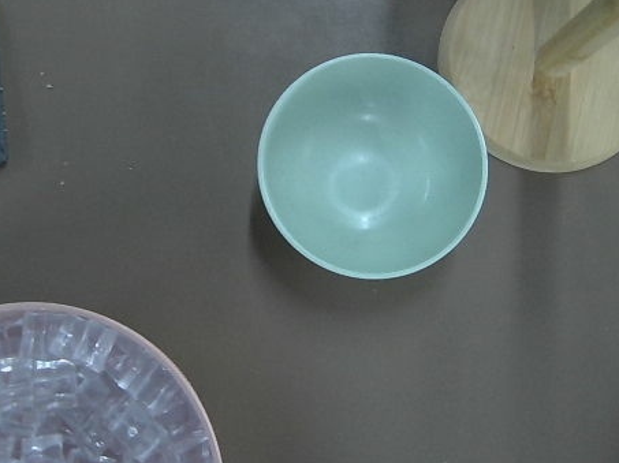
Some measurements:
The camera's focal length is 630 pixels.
> Against the wooden stand at pixel 549,44, is the pale green bowl at pixel 373,160 down or up in the picture?
down
> Relative to the pale green bowl at pixel 373,160, is the wooden stand at pixel 549,44 on the left or the right in the image?
right
> With the gripper camera view in mind, would the pale green bowl at pixel 373,160 be narrower than 2 inches? Return a boolean.
false
